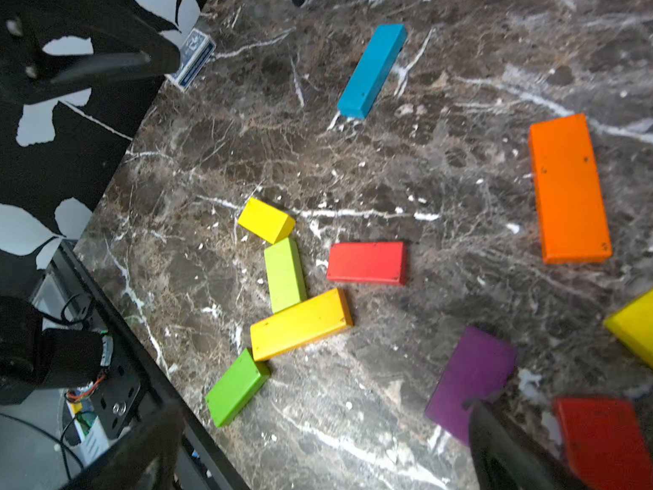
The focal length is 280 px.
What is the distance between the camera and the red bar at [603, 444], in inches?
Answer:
About 5.4in.
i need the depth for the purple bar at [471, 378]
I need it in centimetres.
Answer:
About 17.0cm.
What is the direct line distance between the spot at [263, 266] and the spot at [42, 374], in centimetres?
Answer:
About 25.5cm.
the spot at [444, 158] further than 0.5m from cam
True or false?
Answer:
False.
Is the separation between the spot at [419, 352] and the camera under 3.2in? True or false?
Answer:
False.
